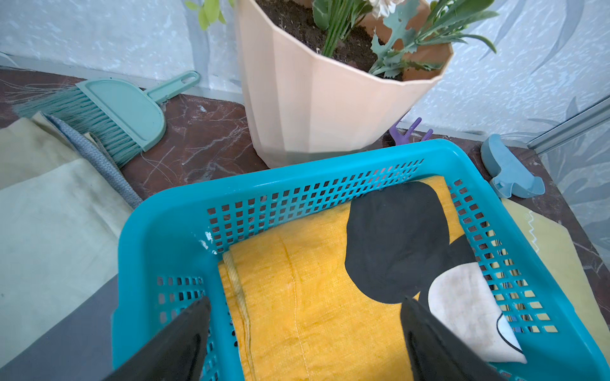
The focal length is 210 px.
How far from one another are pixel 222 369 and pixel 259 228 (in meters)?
0.121

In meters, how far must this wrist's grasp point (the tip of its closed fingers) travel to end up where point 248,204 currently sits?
0.106

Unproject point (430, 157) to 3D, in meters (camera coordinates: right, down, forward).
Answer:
(0.154, -0.036, 0.260)

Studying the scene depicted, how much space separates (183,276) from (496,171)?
0.546 m

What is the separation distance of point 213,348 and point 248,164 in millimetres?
195

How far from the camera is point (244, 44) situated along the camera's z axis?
166 millimetres

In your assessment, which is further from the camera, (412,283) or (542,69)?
(542,69)

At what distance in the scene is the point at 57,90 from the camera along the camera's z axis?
0.263 metres

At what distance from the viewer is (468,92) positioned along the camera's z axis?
0.418m

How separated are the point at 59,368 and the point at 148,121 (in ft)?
0.776

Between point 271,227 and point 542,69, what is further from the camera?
point 542,69

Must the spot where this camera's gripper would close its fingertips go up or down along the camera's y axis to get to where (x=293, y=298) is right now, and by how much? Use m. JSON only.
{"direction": "down", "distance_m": 0.046}

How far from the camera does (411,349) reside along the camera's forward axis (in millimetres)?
86

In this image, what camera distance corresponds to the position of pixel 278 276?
0.647ft

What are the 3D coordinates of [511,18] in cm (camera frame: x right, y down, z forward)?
(30.2, -23.2, 30.9)

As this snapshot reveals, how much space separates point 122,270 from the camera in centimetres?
12.8

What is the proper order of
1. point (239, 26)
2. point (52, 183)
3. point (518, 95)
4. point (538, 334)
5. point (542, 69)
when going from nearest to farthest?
point (239, 26), point (52, 183), point (538, 334), point (542, 69), point (518, 95)

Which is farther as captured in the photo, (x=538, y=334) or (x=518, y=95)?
(x=518, y=95)

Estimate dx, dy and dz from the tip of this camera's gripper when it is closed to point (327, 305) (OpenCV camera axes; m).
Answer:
(0.025, 0.063, 0.128)

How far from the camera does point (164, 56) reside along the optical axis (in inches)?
12.19

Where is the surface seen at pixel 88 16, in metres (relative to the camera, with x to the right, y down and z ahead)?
(-0.264, -0.198, 0.261)

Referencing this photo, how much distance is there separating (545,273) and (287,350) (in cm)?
27.3

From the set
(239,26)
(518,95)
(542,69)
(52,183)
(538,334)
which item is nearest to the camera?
(239,26)

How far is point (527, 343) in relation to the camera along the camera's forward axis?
0.749ft

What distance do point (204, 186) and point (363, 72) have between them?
0.438 ft

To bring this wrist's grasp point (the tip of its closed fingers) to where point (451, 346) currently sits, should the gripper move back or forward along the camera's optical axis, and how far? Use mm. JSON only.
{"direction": "back", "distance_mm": 30}

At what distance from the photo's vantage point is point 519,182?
1.396 feet
